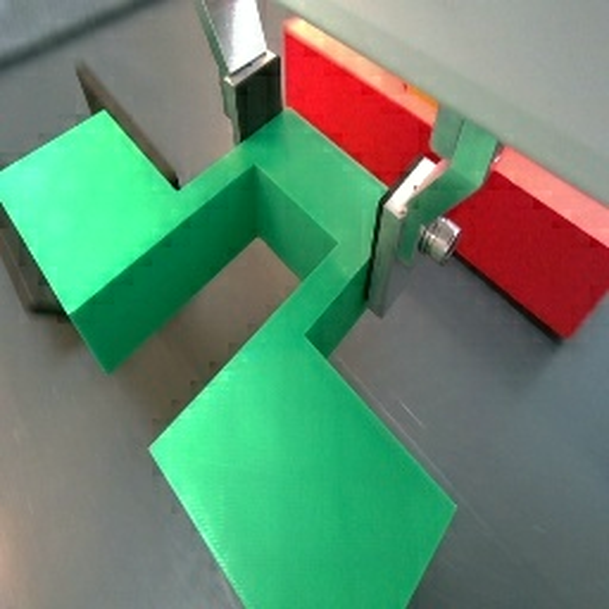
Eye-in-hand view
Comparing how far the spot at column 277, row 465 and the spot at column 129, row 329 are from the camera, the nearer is the spot at column 277, row 465.
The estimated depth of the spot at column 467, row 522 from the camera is 16.5 centimetres.
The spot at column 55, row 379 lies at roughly 19.7 centimetres from the camera.
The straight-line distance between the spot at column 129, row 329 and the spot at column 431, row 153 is 17.5 centimetres.
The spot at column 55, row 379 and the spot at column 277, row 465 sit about 15.9 centimetres from each other.
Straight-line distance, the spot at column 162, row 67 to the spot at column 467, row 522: 35.2 centimetres.
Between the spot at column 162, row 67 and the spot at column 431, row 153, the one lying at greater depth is the spot at column 162, row 67.
